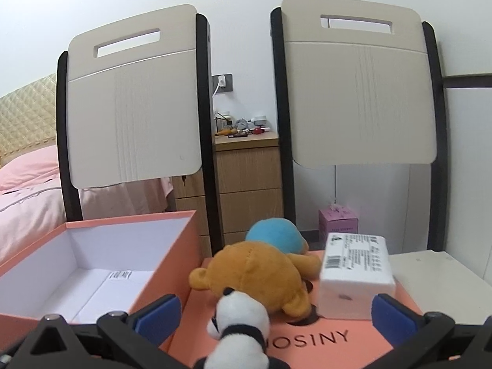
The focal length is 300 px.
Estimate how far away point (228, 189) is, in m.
0.96
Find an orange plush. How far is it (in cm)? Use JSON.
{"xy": [254, 268], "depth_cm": 31.4}
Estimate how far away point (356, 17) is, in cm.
44.2
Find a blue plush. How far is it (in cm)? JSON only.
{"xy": [280, 232], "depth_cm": 42.5}
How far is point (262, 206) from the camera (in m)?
1.00
